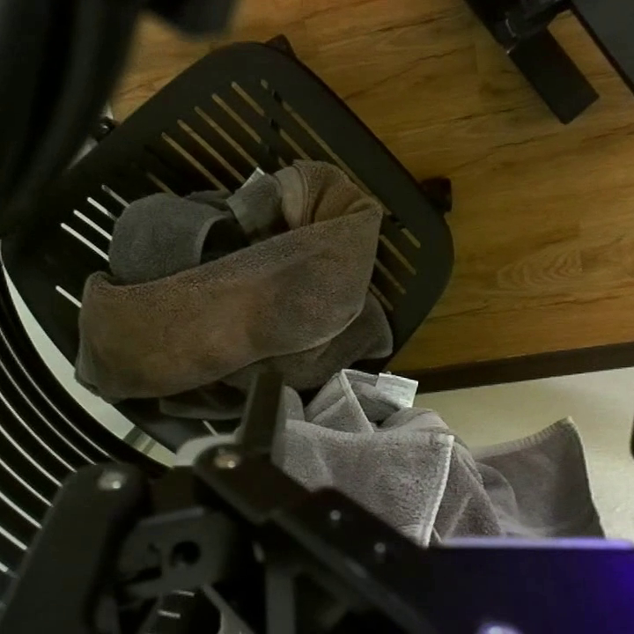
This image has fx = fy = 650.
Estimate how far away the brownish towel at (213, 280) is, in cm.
76.1
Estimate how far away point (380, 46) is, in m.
1.210
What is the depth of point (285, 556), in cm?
9.3
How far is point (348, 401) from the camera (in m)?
0.676
